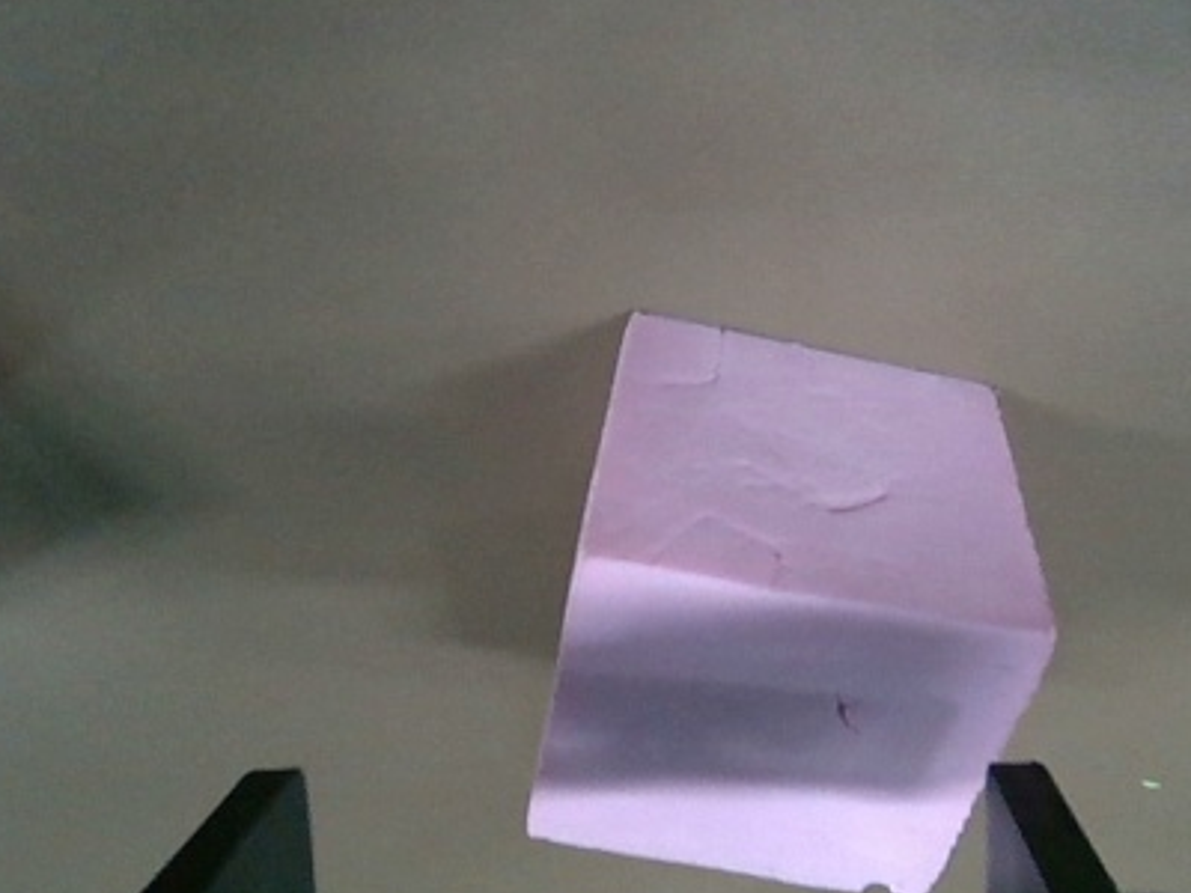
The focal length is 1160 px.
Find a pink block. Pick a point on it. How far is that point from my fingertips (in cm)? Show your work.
Where the fingertips would meet: pixel (651, 784), depth ≈ 16.4 cm
Pink block: pixel (811, 620), depth ≈ 14.3 cm
Forward = object depth − fingertip depth = 14.3 − 16.4 = -2.1 cm
Right of the fingertips ≈ 2.1 cm
Down from the fingertips ≈ -2.8 cm
Distance = √(forward² + right² + down²) = √((-2.1)² + 2.1² + (-2.8)²) = 4.1 cm
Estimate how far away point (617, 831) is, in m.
0.164
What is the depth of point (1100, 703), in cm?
23.7
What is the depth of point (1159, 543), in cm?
21.3
